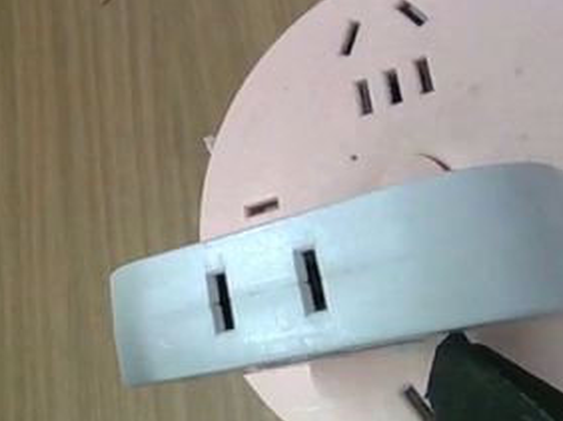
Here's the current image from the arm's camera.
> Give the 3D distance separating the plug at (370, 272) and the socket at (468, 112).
2.7 inches
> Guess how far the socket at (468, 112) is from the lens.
5.9 inches
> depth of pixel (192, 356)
3.8 inches
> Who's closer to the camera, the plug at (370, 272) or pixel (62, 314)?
The plug at (370, 272)
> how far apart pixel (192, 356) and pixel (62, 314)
5.8 inches
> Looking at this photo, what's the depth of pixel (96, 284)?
9.0 inches
